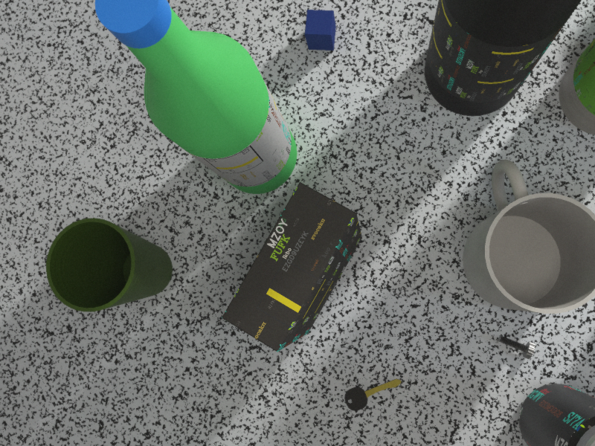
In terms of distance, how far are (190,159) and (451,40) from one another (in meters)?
0.27

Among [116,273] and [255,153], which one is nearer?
[255,153]

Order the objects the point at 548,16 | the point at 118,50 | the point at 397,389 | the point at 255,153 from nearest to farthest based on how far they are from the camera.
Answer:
the point at 548,16, the point at 255,153, the point at 397,389, the point at 118,50

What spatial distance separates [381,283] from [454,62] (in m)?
0.20

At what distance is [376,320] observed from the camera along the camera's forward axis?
0.53 meters

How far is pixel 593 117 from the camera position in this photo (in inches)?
19.38

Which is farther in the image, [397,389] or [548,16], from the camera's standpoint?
[397,389]

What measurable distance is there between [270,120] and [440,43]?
14.5cm

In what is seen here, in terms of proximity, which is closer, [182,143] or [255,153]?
[182,143]

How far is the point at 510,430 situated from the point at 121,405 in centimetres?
34.9

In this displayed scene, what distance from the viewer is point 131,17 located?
265 millimetres

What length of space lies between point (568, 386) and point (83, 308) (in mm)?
395

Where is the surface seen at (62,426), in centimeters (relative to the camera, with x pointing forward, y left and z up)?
(55.7, 22.0, -19.1)

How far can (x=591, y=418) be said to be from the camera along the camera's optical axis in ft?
1.25

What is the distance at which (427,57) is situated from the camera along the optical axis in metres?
0.52

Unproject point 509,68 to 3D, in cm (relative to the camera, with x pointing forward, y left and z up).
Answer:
(42.7, -15.3, 11.1)

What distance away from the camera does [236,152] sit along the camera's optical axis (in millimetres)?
406

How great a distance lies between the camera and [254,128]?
395mm

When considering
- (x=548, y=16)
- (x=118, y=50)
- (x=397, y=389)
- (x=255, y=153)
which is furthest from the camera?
(x=118, y=50)

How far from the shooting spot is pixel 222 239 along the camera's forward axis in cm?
55.8

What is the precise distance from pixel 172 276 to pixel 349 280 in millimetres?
167

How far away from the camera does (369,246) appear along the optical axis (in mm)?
539

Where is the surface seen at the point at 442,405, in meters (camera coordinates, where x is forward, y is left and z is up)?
(0.515, -0.126, -0.159)
